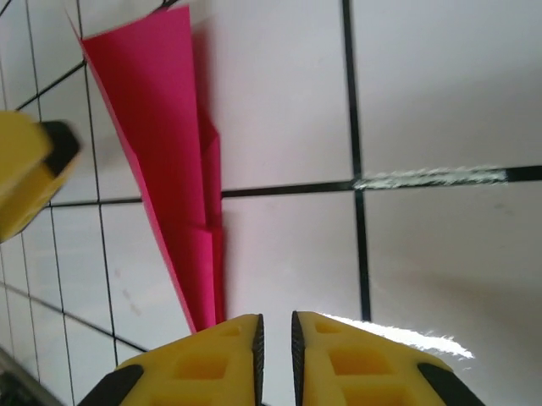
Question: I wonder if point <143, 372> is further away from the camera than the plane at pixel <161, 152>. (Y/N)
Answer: N

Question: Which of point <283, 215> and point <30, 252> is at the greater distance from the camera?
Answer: point <30, 252>

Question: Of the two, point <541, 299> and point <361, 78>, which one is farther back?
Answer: point <361, 78>

